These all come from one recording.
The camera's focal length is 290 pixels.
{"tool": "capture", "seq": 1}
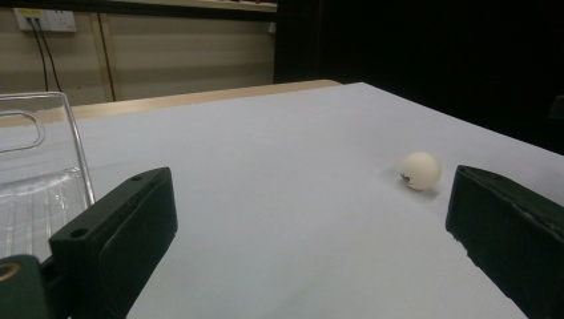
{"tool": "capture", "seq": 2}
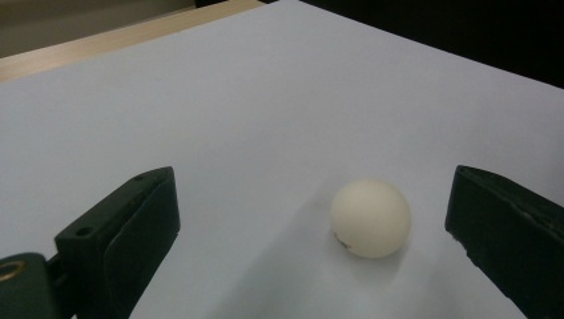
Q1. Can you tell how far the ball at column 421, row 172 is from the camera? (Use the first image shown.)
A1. 11.3in

